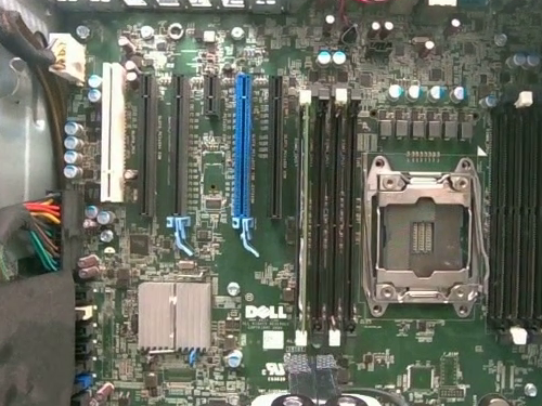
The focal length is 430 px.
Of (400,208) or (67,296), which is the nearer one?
(67,296)

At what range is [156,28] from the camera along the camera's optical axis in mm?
280

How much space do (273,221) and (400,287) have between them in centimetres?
9.1

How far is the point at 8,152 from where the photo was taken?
23.7 centimetres

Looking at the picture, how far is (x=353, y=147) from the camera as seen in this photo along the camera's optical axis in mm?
271

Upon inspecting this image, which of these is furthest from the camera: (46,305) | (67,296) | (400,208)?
(400,208)

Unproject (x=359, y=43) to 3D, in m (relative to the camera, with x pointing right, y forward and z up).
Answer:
(0.057, 0.274, 0.103)

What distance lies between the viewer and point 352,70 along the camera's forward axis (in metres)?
0.274

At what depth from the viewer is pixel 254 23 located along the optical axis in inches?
10.92

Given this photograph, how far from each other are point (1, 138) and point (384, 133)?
0.219m

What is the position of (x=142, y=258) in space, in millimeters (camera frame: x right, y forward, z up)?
(-83, 278, -36)

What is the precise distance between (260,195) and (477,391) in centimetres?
19.1

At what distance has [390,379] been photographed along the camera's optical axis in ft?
0.890

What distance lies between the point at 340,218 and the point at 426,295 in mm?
73

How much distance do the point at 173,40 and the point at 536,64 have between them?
0.231 m

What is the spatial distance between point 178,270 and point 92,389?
9.6 cm

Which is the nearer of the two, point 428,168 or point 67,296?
point 67,296

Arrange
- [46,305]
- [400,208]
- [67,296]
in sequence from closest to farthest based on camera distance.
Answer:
[46,305] < [67,296] < [400,208]

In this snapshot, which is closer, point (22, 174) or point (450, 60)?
point (22, 174)

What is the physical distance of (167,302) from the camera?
0.267 m

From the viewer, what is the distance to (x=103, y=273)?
27.9 centimetres

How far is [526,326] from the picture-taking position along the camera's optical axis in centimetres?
25.6

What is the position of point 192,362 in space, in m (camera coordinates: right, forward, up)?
(-0.050, 0.273, -0.102)
